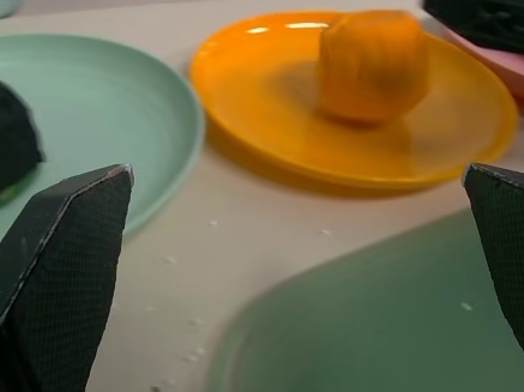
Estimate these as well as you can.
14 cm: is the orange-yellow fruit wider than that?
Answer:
Nope.
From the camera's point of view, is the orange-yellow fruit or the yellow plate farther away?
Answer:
The yellow plate.
